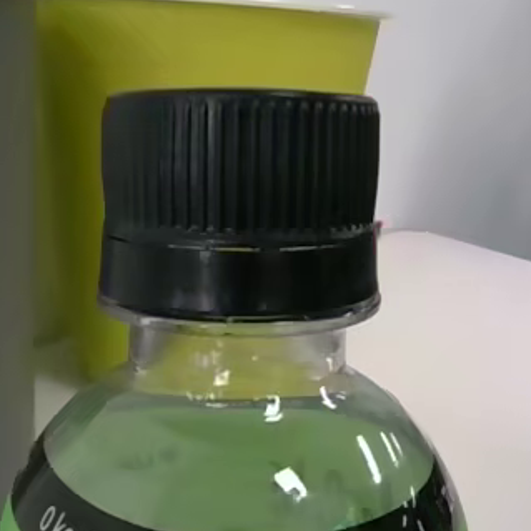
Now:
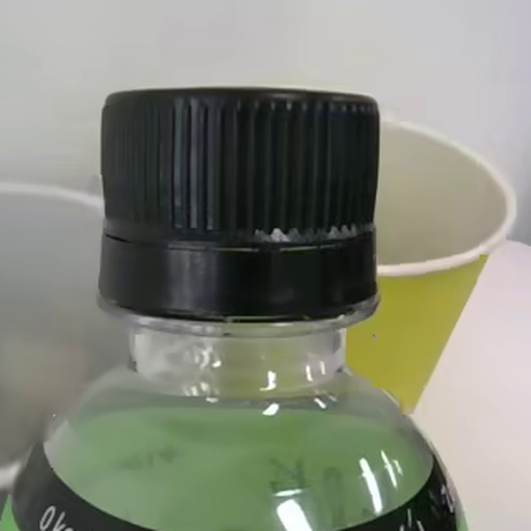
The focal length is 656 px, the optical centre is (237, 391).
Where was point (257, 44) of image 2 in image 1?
out of view
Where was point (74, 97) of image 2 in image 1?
out of view
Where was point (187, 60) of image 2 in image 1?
out of view
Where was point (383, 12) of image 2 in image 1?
out of view
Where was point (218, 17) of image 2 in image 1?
out of view
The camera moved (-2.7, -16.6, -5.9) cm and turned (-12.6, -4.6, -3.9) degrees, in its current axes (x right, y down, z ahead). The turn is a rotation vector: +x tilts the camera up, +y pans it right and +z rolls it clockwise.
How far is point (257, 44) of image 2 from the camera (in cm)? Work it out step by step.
In image 1: out of view, so can't triangulate
Estimated depth ≈ 41.7 cm
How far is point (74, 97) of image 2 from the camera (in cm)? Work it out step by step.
In image 1: out of view, so can't triangulate
Estimated depth ≈ 35.9 cm
